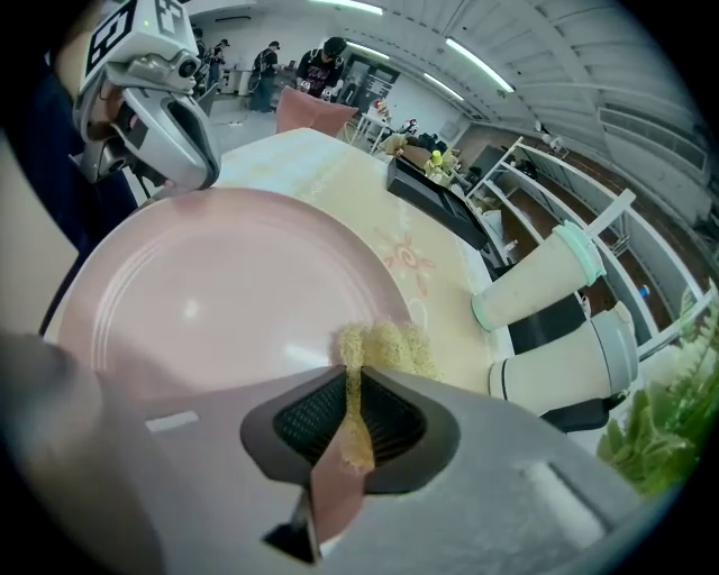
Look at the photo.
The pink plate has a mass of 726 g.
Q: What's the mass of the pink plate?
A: 726 g
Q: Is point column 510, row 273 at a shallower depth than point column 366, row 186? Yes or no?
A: Yes.
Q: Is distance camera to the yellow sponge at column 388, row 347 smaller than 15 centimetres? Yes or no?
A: Yes.
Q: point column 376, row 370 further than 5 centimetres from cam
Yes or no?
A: Yes.
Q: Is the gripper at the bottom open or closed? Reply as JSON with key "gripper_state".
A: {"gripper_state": "closed"}
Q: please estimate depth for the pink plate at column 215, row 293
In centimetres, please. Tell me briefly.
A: The depth of the pink plate at column 215, row 293 is 10.3 centimetres.
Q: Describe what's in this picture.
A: A wrist-camera view of a gripper holding a yellow spongy item by a pink plate on a table, with two cups to the right and people in the room behind.
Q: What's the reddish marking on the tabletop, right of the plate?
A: a sun-like doodle
